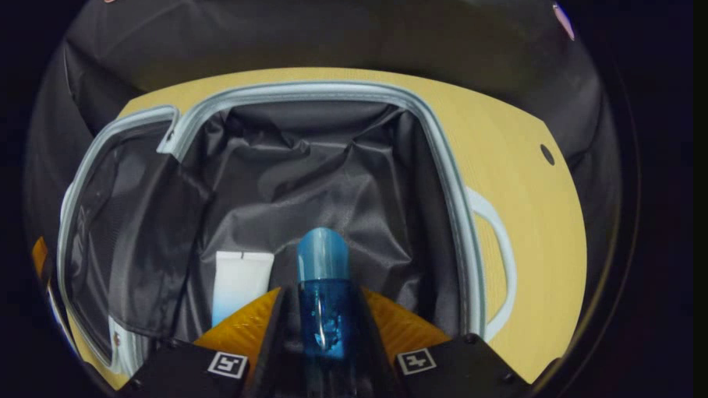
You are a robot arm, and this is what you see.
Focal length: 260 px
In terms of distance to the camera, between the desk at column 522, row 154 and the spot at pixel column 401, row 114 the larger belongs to the desk at column 522, row 154.
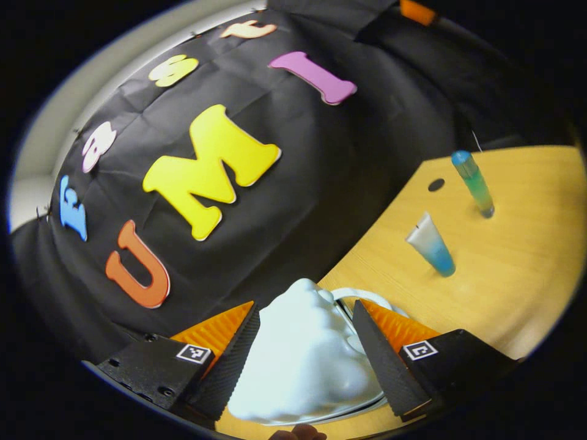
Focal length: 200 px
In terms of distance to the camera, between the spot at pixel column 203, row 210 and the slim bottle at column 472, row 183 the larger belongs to the spot at pixel column 203, row 210.
